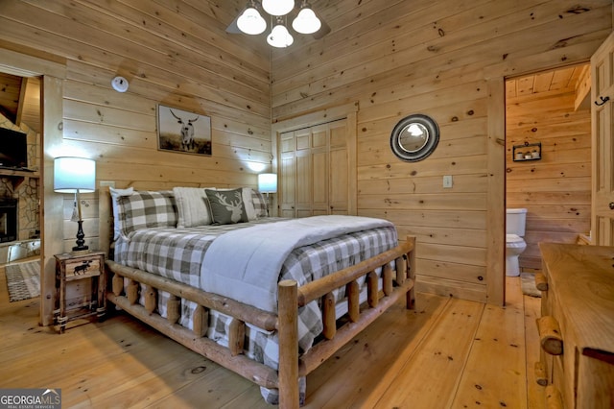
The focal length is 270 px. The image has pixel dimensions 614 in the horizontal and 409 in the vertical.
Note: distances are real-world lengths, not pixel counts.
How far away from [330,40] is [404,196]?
7.17 ft

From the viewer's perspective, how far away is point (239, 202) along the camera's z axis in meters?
2.76

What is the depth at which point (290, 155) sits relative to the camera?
3.90m

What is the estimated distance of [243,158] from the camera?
3.66m

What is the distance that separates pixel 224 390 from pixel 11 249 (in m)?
5.34

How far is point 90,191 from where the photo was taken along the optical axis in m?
2.33

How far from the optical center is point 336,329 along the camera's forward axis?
1.47 metres

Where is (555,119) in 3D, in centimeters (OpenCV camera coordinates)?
(312, -106, 338)

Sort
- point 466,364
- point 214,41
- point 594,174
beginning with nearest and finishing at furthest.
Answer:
point 466,364
point 594,174
point 214,41

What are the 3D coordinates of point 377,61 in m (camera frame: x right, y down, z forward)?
(0.79, -1.59, 3.02)

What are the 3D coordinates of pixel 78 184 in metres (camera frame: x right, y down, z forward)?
(-1.72, -0.15, 2.03)

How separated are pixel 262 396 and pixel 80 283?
190 centimetres

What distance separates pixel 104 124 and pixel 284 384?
267 centimetres

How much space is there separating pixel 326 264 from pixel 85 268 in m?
1.95

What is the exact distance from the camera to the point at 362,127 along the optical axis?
3141 mm

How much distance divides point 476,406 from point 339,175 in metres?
2.55

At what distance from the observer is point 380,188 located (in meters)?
3.01

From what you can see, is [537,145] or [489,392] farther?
[537,145]

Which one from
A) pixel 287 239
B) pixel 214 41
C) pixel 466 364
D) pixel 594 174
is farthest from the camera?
pixel 214 41

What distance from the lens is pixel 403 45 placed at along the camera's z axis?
283 cm

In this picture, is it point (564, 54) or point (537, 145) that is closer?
point (564, 54)

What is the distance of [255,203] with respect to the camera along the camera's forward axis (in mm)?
3191

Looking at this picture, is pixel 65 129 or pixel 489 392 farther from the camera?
pixel 65 129
